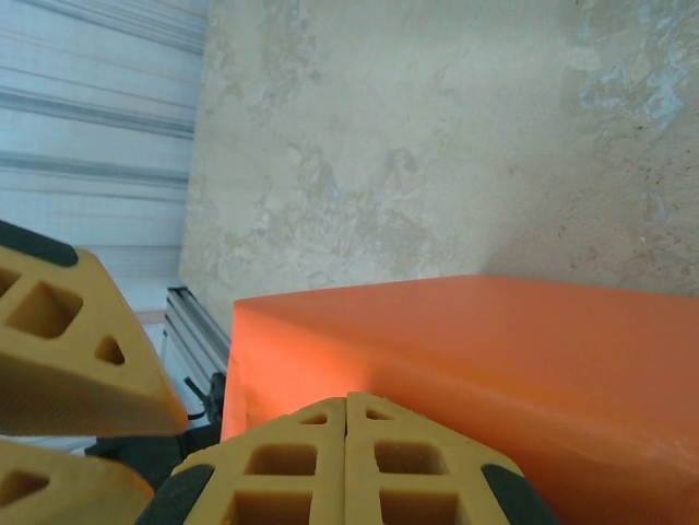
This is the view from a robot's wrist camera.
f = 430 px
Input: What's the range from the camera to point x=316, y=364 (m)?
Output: 0.110 metres.
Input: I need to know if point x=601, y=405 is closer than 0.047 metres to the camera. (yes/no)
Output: No.
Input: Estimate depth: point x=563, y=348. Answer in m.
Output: 0.098 metres.
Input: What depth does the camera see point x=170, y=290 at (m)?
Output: 0.688 metres.
